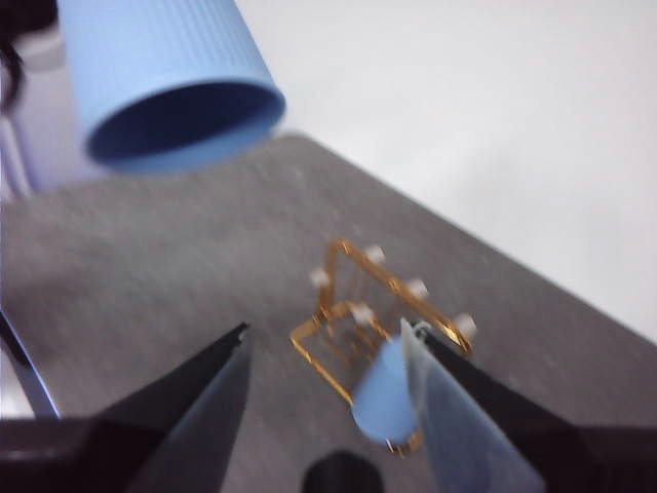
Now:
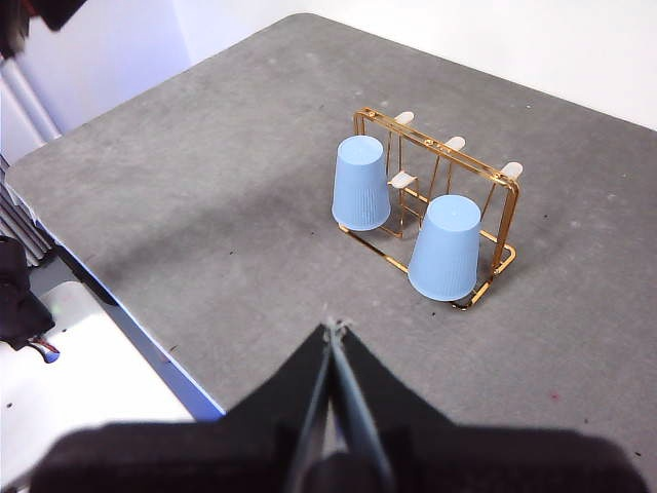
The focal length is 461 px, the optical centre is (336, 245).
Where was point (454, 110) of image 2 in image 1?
[417, 249]
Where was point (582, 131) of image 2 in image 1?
[529, 293]
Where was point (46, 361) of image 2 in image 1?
out of view
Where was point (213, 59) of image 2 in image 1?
hidden
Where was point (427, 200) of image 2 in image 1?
[384, 332]
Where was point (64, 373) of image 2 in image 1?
out of view
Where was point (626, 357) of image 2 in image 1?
out of view
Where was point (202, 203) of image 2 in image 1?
[159, 291]
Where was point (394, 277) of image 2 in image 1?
[336, 404]
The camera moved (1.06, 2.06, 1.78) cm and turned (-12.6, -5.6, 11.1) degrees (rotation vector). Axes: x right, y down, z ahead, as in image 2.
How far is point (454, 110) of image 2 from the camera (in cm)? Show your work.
In image 1: (417, 249)
Lens distortion: small
With the camera's turn undone = (417, 249) rotated by (12.6, 5.6, -11.1) degrees = (456, 124)
Parallax in y = 124 - 110 = 14 px
Pixels from centre = 124 - 245 = -121 px
Depth = (focal length * move down - pixels from centre * move ahead) / parallax = (461 * 2.06 - (-121) * 1.78) / 14 = (949.66 - (-215.38)) / 14 = 1165.04 / 14 = 83.2 cm
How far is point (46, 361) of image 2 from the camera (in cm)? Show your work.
In image 1: out of view, so can't triangulate
Depth by eye ≈ 57.4 cm
